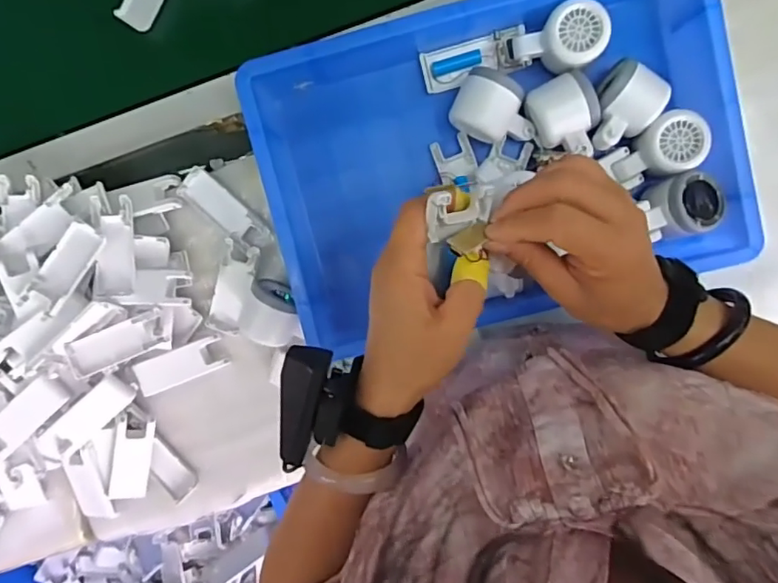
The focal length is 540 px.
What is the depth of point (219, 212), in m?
0.579
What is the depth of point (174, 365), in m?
0.597
